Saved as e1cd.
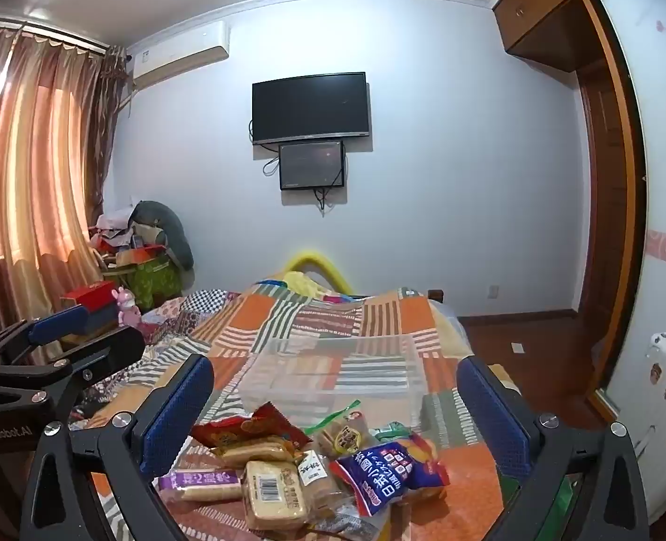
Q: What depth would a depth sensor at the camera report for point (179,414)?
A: 0.079 metres.
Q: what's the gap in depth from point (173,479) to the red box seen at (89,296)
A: 0.704 metres.
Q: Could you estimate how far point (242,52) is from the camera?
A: 1.532 metres.
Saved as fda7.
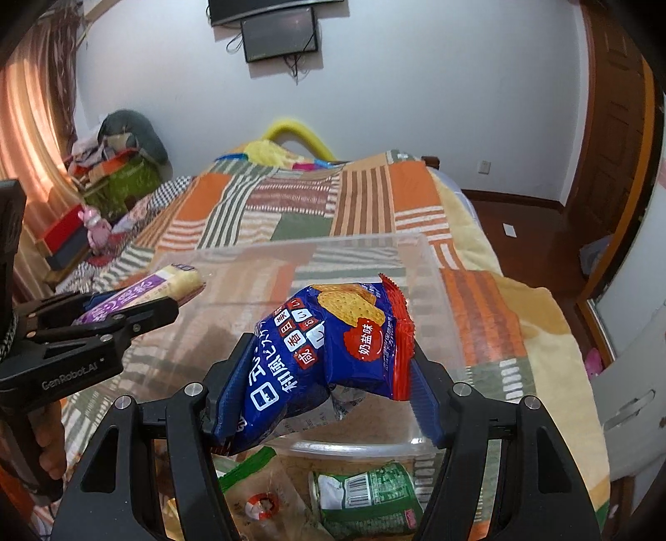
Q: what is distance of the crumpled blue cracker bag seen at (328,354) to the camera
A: 0.083 metres.
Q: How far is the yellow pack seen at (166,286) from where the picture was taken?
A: 0.151 metres.
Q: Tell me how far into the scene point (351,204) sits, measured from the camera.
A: 0.532 metres.
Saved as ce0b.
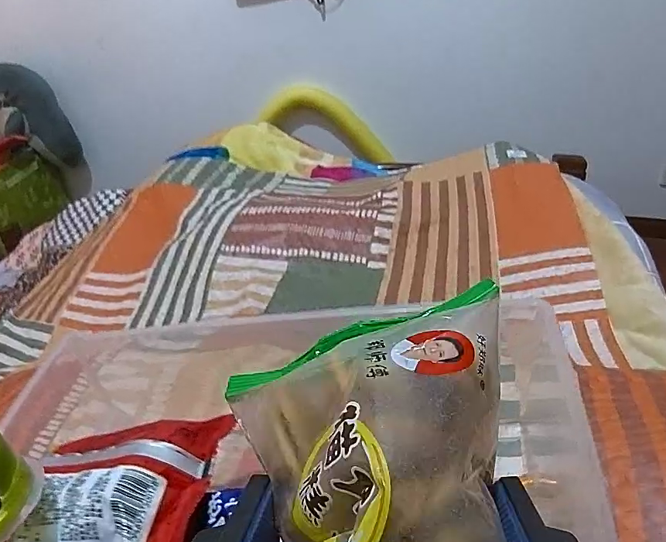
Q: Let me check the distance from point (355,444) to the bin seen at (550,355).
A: 0.106 metres.
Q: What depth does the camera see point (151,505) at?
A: 0.147 metres.
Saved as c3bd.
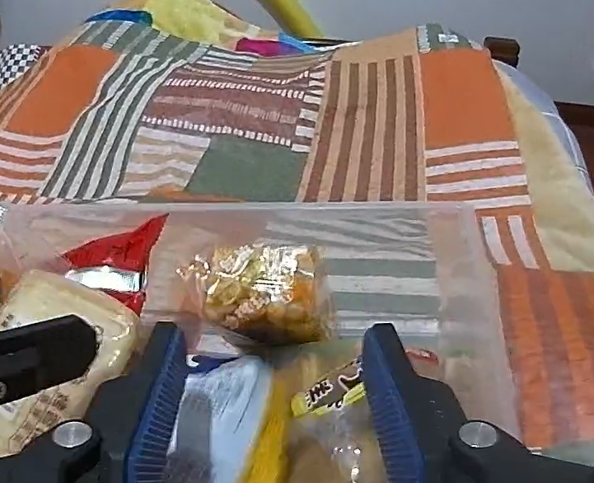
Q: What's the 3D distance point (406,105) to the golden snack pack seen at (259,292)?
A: 0.439 metres.
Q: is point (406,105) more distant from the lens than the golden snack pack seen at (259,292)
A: Yes.
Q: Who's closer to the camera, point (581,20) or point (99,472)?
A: Point (99,472).
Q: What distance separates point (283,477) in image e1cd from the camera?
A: 0.234 metres.
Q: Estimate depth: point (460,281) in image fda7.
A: 0.233 metres.
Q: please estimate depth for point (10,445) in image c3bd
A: 0.128 metres.
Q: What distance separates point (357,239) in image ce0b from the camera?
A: 0.553 metres.
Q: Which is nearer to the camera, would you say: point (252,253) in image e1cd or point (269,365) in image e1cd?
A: Point (269,365) in image e1cd.
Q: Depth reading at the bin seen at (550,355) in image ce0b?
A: 0.161 metres.
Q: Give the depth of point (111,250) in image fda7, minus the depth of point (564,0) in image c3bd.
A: -0.555 metres.
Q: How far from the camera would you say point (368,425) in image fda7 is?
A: 0.156 metres.
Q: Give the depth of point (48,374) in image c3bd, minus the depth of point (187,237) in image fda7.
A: -0.416 metres.
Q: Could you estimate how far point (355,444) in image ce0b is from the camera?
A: 0.086 metres.
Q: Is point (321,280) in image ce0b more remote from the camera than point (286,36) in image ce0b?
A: No.
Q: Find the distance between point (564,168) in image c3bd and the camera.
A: 0.452 metres.
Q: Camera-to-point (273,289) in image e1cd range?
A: 1.058 metres.
